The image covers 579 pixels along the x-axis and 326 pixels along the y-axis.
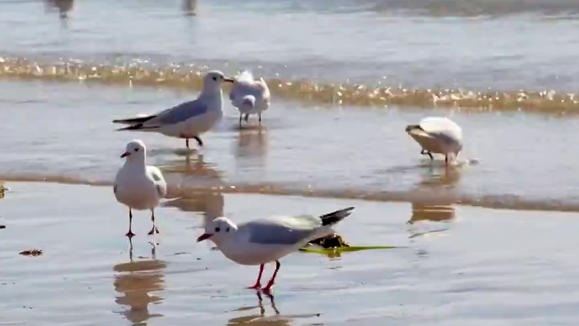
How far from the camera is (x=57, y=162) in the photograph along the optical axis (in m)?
10.8

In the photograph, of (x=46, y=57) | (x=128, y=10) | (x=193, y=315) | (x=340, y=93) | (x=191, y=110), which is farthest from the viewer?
(x=128, y=10)

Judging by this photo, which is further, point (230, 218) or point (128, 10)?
point (128, 10)

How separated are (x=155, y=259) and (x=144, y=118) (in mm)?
3463

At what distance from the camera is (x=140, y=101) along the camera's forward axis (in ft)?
45.1

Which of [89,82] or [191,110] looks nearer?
[191,110]

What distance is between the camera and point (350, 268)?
308 inches

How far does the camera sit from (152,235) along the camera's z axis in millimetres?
8734

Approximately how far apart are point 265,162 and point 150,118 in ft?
3.55

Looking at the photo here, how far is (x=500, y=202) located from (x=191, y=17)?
1025 cm

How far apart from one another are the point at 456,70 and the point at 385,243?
664cm

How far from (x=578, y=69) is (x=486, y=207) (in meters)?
5.42

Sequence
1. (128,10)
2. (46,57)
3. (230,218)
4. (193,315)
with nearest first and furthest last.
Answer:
(193,315)
(230,218)
(46,57)
(128,10)

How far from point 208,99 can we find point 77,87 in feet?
10.1

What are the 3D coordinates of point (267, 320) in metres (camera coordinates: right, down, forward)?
(-0.10, 0.73, 6.90)

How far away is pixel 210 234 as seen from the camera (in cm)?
758

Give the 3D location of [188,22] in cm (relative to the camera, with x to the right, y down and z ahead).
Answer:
(-128, -178, 1871)

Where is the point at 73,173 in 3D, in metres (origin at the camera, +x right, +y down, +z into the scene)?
(-1.53, 0.08, 10.43)

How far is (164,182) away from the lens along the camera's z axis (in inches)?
362

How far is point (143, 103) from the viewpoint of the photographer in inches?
537

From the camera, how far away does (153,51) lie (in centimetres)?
1643

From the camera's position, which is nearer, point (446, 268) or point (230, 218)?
point (446, 268)

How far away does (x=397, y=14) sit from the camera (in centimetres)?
1860
